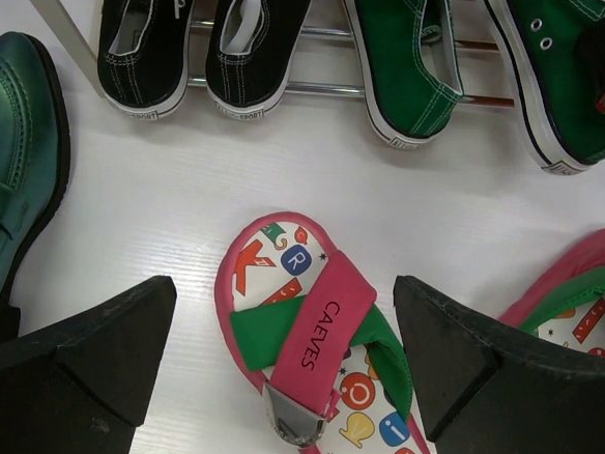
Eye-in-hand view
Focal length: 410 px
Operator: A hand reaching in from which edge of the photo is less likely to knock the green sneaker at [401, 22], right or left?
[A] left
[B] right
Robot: A
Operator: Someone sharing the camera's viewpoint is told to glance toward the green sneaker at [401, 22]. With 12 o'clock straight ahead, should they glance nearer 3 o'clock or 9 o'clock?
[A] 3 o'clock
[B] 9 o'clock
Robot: A
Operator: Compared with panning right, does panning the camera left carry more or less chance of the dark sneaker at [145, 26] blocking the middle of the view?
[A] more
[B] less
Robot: A
